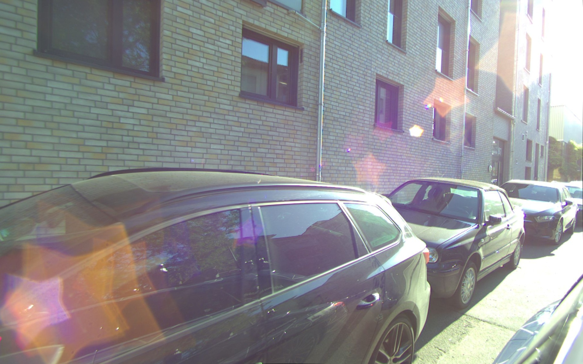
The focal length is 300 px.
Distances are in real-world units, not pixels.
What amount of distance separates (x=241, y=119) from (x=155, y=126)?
1.43 m

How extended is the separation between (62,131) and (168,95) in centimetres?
140

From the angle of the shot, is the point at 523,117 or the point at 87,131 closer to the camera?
the point at 87,131

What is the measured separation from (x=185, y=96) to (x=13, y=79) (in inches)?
76.7

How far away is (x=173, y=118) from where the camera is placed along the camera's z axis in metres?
4.49

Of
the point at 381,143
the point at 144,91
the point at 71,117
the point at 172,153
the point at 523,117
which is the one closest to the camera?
the point at 71,117

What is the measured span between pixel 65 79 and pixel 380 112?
684 centimetres

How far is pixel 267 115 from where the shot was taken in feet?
18.2

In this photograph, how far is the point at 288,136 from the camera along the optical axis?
19.0ft

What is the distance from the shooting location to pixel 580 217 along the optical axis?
9.20 m

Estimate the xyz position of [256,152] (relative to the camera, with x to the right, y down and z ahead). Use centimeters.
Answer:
(-56, -46, 538)

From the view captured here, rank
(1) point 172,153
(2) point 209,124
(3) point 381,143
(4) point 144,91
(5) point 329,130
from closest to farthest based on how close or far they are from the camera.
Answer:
(4) point 144,91
(1) point 172,153
(2) point 209,124
(5) point 329,130
(3) point 381,143

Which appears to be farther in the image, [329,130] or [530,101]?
[530,101]

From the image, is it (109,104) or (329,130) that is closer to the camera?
(109,104)

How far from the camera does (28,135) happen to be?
3521mm

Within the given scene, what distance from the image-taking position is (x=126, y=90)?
4095 millimetres

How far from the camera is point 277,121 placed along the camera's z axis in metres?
5.64

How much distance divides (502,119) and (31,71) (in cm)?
1757

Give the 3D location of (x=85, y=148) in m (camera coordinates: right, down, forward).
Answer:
(-2.56, -0.37, 3.81)

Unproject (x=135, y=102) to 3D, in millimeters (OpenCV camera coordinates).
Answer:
(-2094, -1009, 4159)

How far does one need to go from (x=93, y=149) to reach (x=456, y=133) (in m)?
11.1

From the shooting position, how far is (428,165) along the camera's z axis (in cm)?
952

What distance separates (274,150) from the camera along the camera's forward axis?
5.64m
